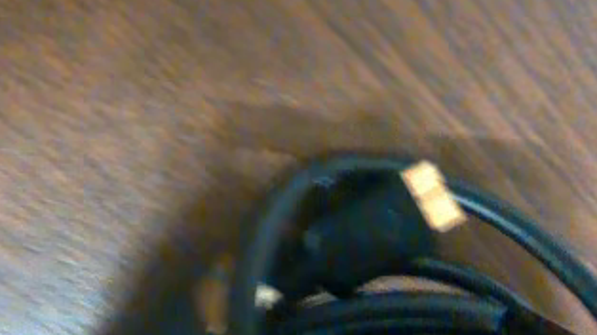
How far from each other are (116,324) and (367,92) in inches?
2.58

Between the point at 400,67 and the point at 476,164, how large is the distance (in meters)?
0.030

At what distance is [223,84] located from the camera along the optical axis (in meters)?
0.111

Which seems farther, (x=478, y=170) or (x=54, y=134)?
(x=478, y=170)

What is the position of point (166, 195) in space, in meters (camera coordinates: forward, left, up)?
(0.112, 0.024, -0.005)

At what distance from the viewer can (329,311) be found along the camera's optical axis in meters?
0.113

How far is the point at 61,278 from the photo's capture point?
0.351ft

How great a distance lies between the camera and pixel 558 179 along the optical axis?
6.01 inches

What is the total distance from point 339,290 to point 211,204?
0.028 metres

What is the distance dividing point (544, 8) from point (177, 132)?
8.4cm

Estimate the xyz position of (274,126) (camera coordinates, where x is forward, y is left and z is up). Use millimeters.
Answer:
(118, 5, 8)

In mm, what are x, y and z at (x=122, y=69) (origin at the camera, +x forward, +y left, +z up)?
(102, 30, 17)

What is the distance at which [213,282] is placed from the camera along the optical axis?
0.111 metres

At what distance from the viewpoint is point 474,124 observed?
0.453 ft

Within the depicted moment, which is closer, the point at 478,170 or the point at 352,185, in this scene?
the point at 352,185

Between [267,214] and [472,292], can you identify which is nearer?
[267,214]

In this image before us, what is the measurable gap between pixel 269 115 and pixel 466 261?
0.059 metres

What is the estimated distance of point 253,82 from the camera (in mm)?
113

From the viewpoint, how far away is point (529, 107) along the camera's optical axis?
144mm

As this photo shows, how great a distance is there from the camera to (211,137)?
0.113m

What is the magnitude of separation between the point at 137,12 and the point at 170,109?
18mm
